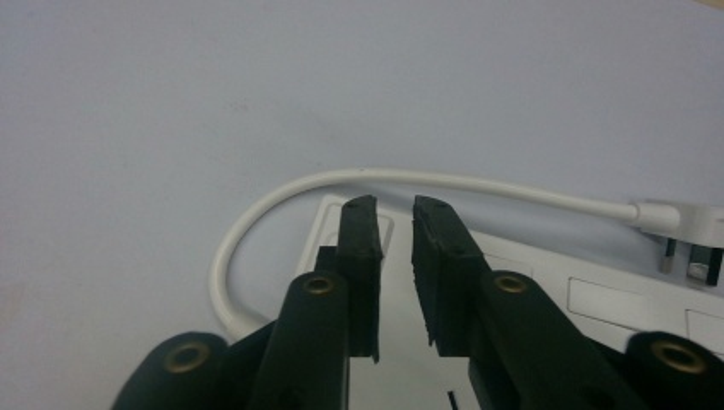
**The power strip located at (608, 303) is how far from the camera? A rough figure will do.**
About 143 millimeters

**The spot at pixel (550, 269) is how far from the camera? A rough figure will do.**
About 149 millimeters

**The spot at pixel (381, 352) is how far from the camera? A rough figure will do.**
About 136 millimeters

**The spot at pixel (198, 340) is how far from the camera? A rough figure will do.**
About 60 millimeters

**The spot at pixel (588, 257) is how far from the camera? A rough figure will do.**
About 176 millimeters

**The spot at pixel (289, 214) is how far from the camera? A rough figure will do.**
About 185 millimeters

**How far away from the viewer does the spot at pixel (178, 342) sit? A rough figure will do.**
About 60 millimeters

**how far away is the spot at pixel (304, 279) from the camera in this shot
A rough figure will do.**
About 73 millimeters

